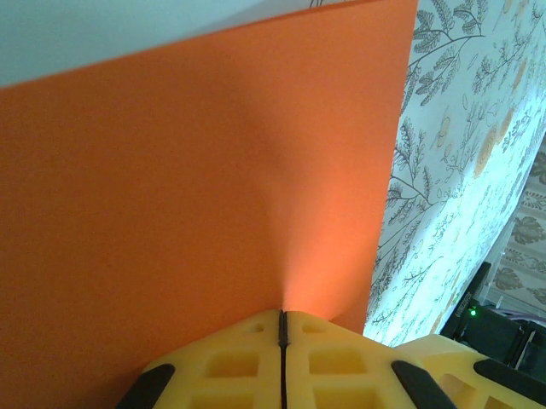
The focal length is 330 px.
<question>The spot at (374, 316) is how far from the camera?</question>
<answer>About 16.8cm.</answer>
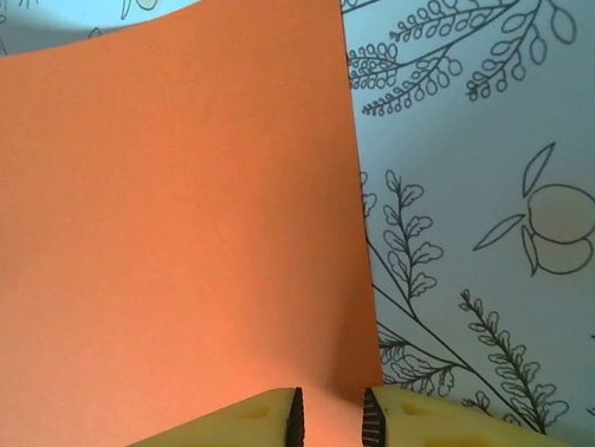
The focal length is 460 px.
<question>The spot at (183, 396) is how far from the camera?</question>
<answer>About 12.3cm.</answer>
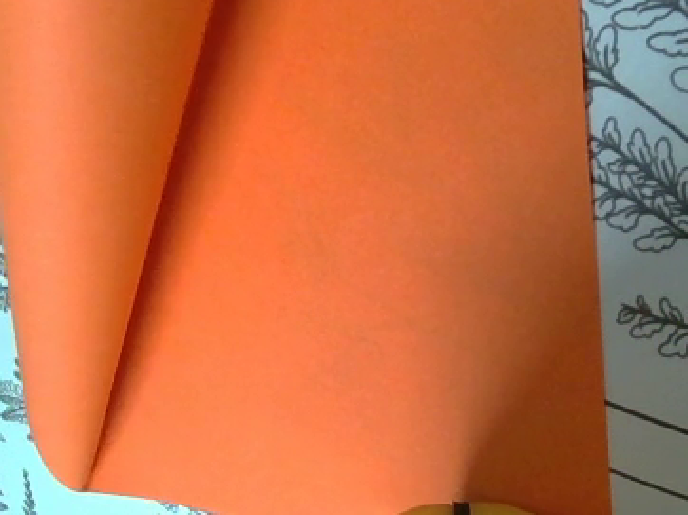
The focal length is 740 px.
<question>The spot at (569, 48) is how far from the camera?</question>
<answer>About 6.9cm.</answer>
